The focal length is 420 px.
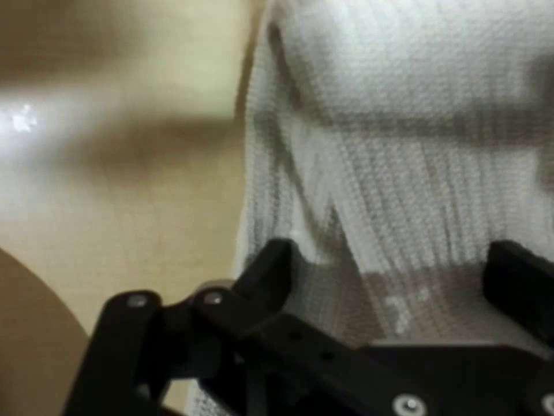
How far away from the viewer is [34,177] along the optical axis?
15.6 centimetres

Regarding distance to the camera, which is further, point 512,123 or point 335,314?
point 335,314

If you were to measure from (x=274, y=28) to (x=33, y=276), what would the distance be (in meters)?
0.124

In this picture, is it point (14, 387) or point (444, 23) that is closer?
point (444, 23)

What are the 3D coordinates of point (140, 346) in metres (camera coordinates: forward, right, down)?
(0.093, -0.029, 0.030)

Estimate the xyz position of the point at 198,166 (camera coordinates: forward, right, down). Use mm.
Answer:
(153, -28, -15)

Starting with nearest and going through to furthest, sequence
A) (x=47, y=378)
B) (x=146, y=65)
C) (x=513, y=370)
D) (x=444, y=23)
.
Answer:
(x=513, y=370) < (x=444, y=23) < (x=146, y=65) < (x=47, y=378)

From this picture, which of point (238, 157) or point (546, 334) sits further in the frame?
point (238, 157)

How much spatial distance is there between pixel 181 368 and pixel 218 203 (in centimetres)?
7.5

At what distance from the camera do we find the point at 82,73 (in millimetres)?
149

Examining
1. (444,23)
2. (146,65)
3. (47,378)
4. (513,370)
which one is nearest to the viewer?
(513,370)

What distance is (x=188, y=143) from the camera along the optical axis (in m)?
0.151

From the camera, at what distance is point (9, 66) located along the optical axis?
0.150 meters

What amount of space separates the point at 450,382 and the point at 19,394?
0.540 feet

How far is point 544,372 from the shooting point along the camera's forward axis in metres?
0.073

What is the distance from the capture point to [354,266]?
14.4cm

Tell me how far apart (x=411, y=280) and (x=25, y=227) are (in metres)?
0.138

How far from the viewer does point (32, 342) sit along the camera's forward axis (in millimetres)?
167

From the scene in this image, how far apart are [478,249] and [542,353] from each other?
5.7 cm

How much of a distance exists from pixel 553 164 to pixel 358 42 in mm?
72

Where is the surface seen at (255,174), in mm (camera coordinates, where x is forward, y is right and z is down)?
(143, -7, -11)

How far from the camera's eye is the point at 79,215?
157mm

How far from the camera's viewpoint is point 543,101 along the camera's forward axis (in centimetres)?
12.6
